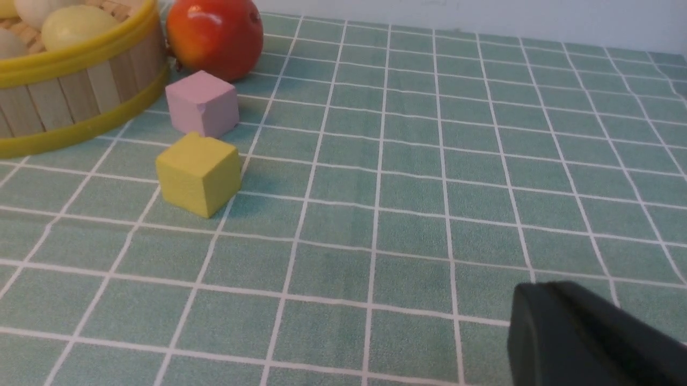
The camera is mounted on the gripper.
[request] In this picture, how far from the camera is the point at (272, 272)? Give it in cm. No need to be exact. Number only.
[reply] 28
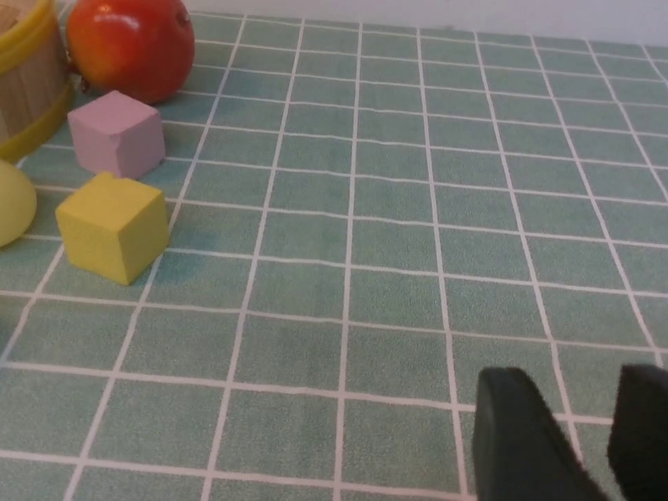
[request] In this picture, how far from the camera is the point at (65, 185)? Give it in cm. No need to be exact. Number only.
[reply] 35
